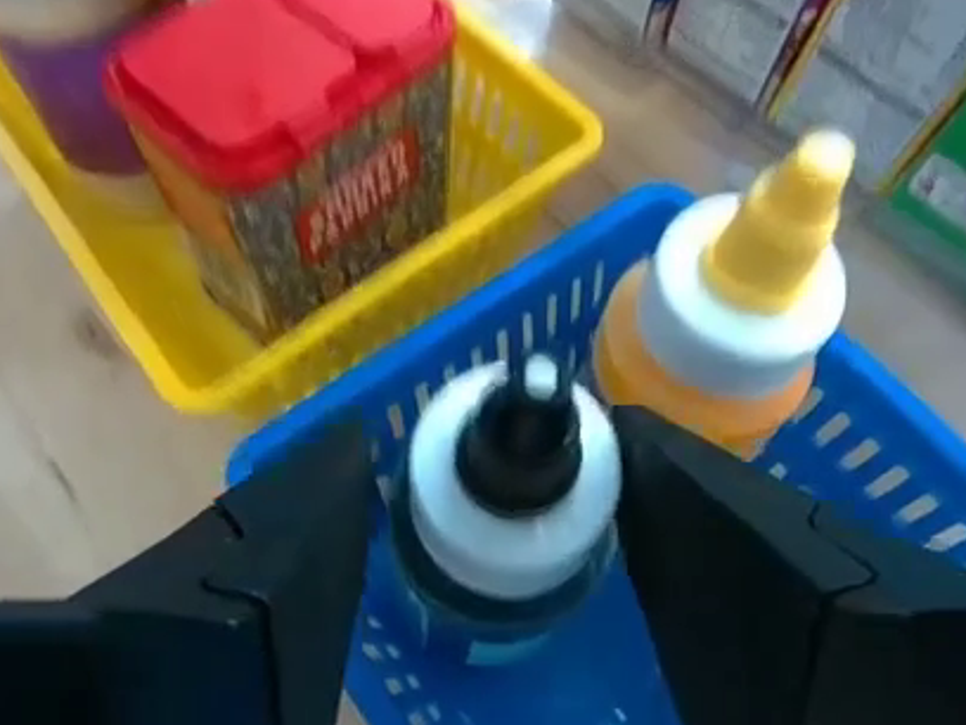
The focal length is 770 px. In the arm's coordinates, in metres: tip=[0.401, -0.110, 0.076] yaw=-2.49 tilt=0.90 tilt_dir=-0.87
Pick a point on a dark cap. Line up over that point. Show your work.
Dark cap: at (519, 441)
Going straight down, the gripper lands at: (510, 448)
Error right in the image ~ 0.000 m
Error up in the image ~ -0.009 m
Image right, in the arm's axes = (cos(yaw), sin(yaw)) = (cos(-2.49), sin(-2.49)) = (-0.795, -0.606)
Image up, in the arm's axes = (-sin(yaw), cos(yaw)) = (0.606, -0.795)
Move = error right * image right + error up * image up = 0.000 * (-0.795, -0.606) + (-0.009) * (0.606, -0.795) = (-0.005, 0.007) m
Goal = tip + move = (0.401, -0.110) + (-0.005, 0.007) = (0.396, -0.103) m
Distance to move = sqrt((-0.005)**2 + 0.007**2) = 0.009 m
Already lined up (within 0.02 m)? 0.009 < 0.02, so yes
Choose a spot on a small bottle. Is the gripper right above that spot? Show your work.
Small bottle: at (725, 311)
Going straight down, the gripper lands at: (510, 448)
Error right in the image ~ 0.030 m
Error up in the image ~ 0.015 m
Image right, in the arm's axes = (cos(yaw), sin(yaw)) = (cos(-2.49), sin(-2.49)) = (-0.795, -0.606)
Image up, in the arm's axes = (-sin(yaw), cos(yaw)) = (0.606, -0.795)
Move = error right * image right + error up * image up = 0.030 * (-0.795, -0.606) + 0.015 * (0.606, -0.795) = (-0.015, -0.030) m
Goal = tip + move = (0.401, -0.110) + (-0.015, -0.030) = (0.386, -0.140) m
Distance to move = sqrt((-0.015)**2 + (-0.030)**2) = 0.034 m
Lined up (within 0.02 m)? 0.034 >= 0.02, so no
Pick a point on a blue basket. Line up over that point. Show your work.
Blue basket: at (867, 448)
Going straight down, the gripper lands at: (510, 448)
Error right in the image ~ 0.073 m
Error up in the image ~ 0.017 m
Image right, in the arm's axes = (cos(yaw), sin(yaw)) = (cos(-2.49), sin(-2.49)) = (-0.795, -0.606)
Image up, in the arm's axes = (-sin(yaw), cos(yaw)) = (0.606, -0.795)
Move = error right * image right + error up * image up = 0.073 * (-0.795, -0.606) + 0.017 * (0.606, -0.795) = (-0.048, -0.058) m
Goal = tip + move = (0.401, -0.110) + (-0.048, -0.058) = (0.353, -0.168) m
Distance to move = sqrt((-0.048)**2 + (-0.058)**2) = 0.075 m
Already lined up (within 0.02 m)? 0.075 >= 0.02, so no
